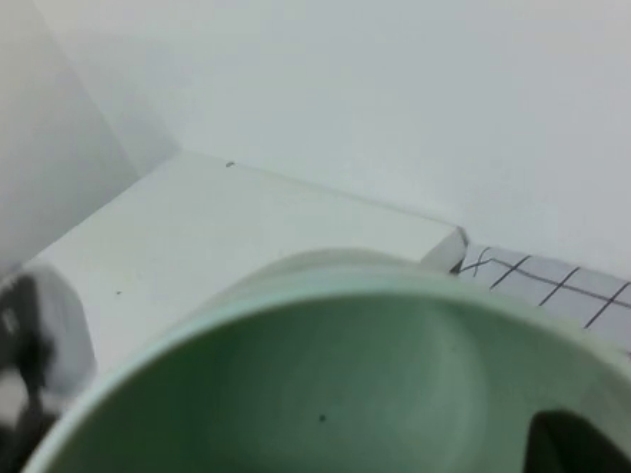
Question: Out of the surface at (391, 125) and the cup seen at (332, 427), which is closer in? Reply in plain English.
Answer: The cup seen at (332, 427) is closer to the camera.

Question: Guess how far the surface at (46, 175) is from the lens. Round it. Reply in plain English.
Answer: 1.24 m or so.

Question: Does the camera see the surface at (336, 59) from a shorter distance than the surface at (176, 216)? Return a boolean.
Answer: True

